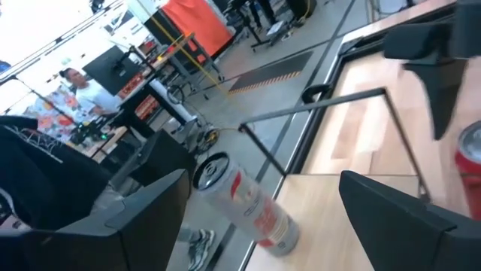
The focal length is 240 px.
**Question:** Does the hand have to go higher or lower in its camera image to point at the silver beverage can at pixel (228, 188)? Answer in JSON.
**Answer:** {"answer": "down"}

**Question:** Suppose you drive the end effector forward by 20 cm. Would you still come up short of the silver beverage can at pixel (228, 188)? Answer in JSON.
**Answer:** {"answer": false}

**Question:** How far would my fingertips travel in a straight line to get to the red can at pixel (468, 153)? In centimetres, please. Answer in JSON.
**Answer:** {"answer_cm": 24.9}

